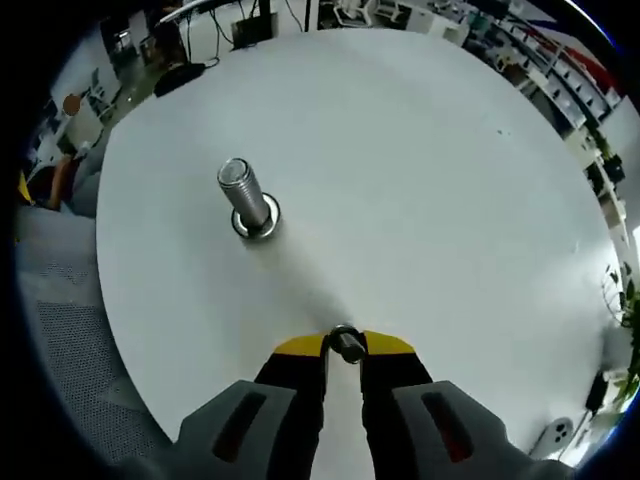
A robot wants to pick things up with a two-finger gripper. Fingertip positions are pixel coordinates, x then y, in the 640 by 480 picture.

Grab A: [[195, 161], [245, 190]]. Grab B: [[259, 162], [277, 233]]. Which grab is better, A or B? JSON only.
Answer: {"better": "B", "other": "finger_hits_object"}

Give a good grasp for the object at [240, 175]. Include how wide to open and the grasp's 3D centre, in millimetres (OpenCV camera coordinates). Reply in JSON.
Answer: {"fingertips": [[219, 216], [274, 181]], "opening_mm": 41, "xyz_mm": [-55, -26, 122]}

